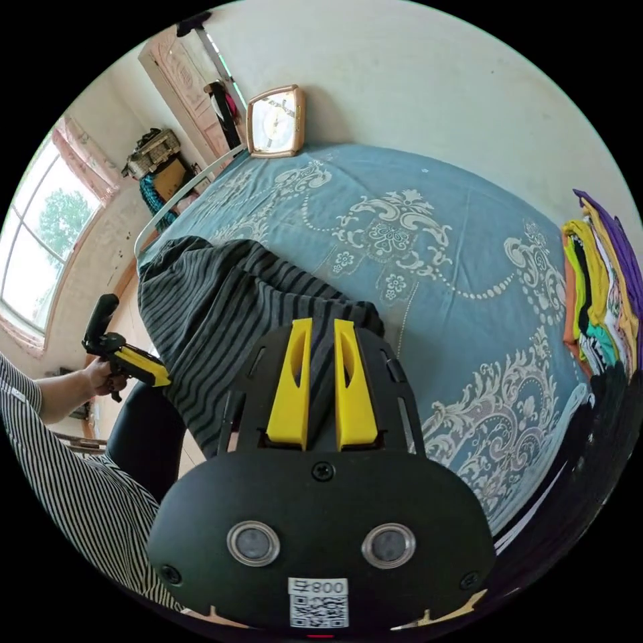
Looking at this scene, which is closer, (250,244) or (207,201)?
(250,244)

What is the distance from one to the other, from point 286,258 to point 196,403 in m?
0.286

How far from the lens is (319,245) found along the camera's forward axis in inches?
12.71

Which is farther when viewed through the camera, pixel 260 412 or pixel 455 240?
pixel 455 240

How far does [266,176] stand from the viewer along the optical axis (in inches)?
19.29

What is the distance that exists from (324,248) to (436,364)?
0.847 ft

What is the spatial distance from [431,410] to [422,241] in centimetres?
26.7

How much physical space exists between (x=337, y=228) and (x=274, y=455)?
1.197 feet

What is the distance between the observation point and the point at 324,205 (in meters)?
0.363

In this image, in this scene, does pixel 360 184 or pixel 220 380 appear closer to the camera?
pixel 220 380

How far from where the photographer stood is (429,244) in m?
0.275

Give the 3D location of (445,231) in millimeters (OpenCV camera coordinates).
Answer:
(225, -176, 276)

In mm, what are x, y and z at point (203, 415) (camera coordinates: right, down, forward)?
(-171, 126, 220)

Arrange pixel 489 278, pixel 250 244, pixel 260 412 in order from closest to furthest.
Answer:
pixel 260 412 < pixel 489 278 < pixel 250 244

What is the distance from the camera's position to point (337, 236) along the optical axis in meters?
0.321

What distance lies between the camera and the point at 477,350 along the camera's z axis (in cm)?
20.2

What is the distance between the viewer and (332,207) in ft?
1.167

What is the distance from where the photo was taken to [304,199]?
1.276 ft

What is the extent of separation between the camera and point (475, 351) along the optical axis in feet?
0.666

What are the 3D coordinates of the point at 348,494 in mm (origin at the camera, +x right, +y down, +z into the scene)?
(7, 45, 39)

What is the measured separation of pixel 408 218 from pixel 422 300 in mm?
181

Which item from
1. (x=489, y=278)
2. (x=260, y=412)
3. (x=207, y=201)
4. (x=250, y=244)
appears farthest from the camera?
(x=207, y=201)

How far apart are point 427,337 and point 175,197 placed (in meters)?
0.966
